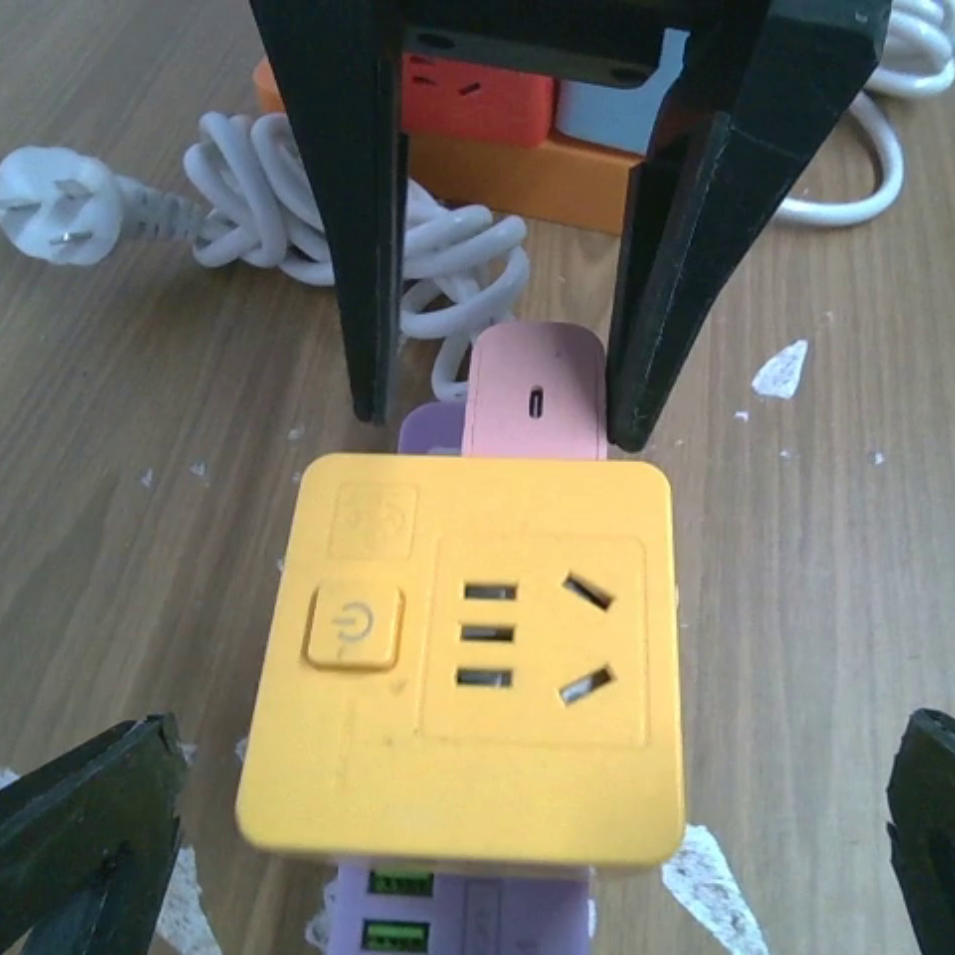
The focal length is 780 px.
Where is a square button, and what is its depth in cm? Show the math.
Pixel: (355, 621)
Edges: (310, 622), (396, 627)
Apparent span = sqrt((396 - 310)**2 + (627 - 622)**2) = 86 px
True span ~ 1.2 cm
Distance from the camera = focal length * true span / apparent span = 780 * 1.2 / 86 = 10.9 cm
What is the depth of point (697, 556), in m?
0.22
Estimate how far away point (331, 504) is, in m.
0.12
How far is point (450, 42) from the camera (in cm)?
15.0
